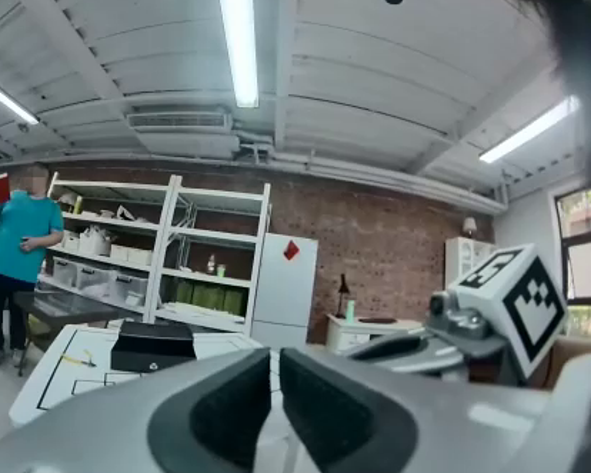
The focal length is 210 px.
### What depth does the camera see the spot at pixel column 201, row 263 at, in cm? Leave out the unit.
251.1

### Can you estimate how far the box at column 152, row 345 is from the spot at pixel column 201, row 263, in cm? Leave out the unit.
207.9

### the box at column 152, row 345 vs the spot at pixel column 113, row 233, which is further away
spot at pixel column 113, row 233

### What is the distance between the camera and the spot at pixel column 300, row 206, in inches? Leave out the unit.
113.1

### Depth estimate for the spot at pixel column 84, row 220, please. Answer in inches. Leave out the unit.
73.8

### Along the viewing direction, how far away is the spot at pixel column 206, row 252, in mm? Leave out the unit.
2543

